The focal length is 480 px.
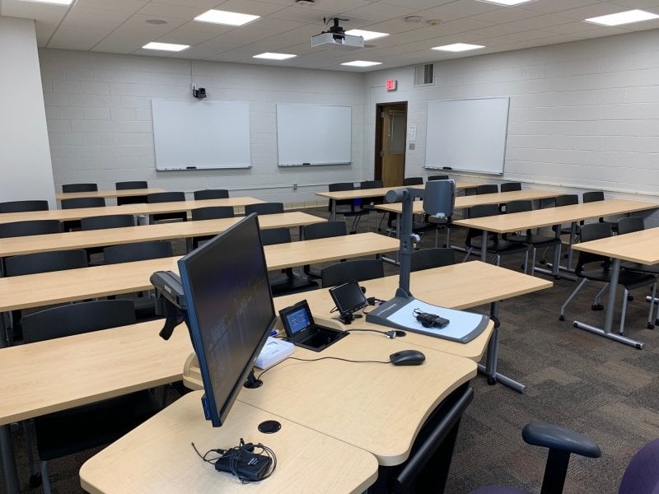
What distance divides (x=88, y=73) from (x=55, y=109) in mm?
770

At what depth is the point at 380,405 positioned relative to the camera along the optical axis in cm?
142

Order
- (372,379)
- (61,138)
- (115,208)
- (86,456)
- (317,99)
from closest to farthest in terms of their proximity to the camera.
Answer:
(372,379), (86,456), (115,208), (61,138), (317,99)

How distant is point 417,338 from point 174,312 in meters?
1.01

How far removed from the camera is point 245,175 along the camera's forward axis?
30.6 feet

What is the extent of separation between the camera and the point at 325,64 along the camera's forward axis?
9.06 meters

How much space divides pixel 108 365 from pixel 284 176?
8.21 metres

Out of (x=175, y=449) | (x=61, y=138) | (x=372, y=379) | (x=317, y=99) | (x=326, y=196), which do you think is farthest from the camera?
(x=317, y=99)

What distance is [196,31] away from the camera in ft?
19.9

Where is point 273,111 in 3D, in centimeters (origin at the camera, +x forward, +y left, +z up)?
(941, 109, 266)

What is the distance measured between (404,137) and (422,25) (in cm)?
471

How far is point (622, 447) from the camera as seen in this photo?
8.20 ft

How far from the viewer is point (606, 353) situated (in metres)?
3.60

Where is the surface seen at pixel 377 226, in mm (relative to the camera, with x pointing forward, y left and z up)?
(8086, -812, 354)

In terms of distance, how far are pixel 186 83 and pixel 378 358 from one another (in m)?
7.98

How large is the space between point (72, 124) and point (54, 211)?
3.16 m

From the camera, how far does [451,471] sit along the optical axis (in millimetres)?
2291

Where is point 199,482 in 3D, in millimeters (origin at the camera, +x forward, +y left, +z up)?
(1108, 300, -543)

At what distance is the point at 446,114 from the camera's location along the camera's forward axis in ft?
28.2

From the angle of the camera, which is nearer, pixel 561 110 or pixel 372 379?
pixel 372 379

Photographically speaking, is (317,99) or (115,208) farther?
(317,99)

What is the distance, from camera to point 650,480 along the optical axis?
103 cm

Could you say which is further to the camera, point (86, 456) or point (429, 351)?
point (86, 456)
